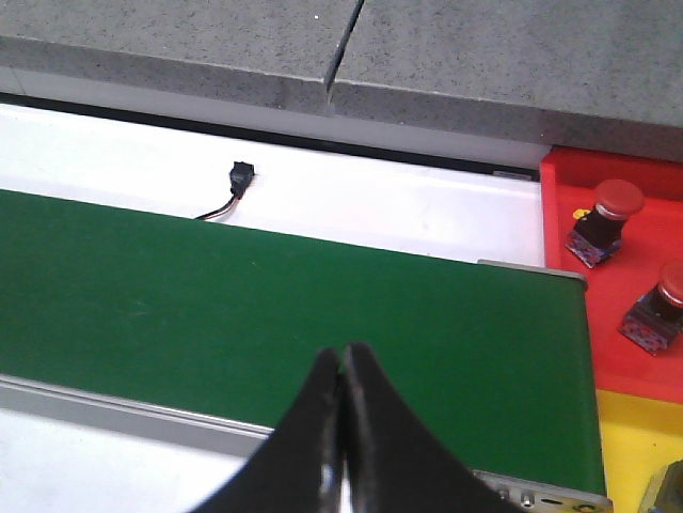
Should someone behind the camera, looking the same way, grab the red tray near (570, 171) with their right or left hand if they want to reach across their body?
left
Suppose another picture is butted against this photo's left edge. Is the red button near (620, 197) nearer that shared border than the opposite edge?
no
